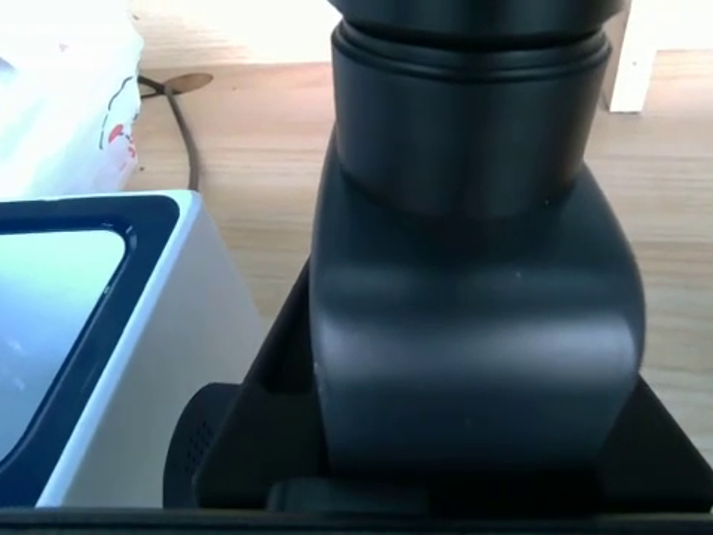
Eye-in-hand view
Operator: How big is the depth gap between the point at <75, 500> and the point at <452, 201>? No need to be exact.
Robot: Around 3 centimeters deeper.
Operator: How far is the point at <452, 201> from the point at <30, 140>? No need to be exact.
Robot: Around 21 centimeters.
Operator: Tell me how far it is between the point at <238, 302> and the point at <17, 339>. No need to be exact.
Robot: It comes to 6 centimeters.
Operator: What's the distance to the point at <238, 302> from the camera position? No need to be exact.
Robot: Approximately 16 centimeters.
